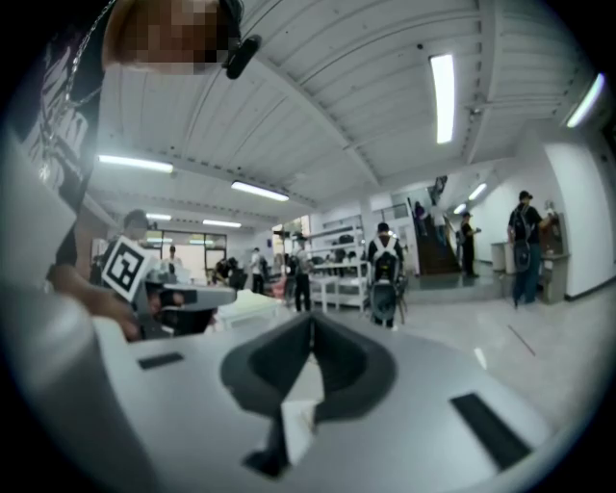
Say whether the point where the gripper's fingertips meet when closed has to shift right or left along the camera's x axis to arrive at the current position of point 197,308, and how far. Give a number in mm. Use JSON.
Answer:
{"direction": "left", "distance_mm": 148}

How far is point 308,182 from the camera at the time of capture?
10.537ft

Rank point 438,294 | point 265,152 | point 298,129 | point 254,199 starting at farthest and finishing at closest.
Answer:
point 254,199 → point 438,294 → point 265,152 → point 298,129

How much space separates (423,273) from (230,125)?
239.83 inches

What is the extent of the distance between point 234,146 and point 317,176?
175.4 centimetres

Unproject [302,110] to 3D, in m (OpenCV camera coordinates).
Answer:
(-0.105, -1.620, 1.389)

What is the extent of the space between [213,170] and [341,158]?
2338 millimetres

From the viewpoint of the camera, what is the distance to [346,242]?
3331 millimetres

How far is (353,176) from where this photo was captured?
3044 millimetres

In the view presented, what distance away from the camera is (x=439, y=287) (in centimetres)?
250.2

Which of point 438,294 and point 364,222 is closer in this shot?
point 438,294

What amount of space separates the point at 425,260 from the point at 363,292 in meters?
2.991

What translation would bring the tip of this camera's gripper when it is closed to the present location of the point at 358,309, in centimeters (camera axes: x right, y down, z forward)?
(104.2, 140.1, 281.9)

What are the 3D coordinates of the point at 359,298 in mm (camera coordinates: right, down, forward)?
(1130, 1283, 3178)

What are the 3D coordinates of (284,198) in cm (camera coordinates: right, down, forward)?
(-59.4, -98.6, 308.6)

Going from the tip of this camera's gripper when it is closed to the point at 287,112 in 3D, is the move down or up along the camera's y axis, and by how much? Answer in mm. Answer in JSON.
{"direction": "up", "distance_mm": 1657}

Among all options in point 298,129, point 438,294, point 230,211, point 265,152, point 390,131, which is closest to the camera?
point 390,131

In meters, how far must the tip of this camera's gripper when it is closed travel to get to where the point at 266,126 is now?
2.256

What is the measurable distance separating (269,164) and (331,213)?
4121 millimetres

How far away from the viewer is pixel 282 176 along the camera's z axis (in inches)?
112.60

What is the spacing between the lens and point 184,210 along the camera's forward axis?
3.209 meters

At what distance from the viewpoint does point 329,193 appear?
385.8 cm

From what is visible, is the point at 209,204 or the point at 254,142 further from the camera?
the point at 209,204

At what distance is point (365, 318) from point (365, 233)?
1904 mm

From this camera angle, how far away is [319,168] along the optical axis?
8.600 feet

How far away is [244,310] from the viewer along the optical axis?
1164mm
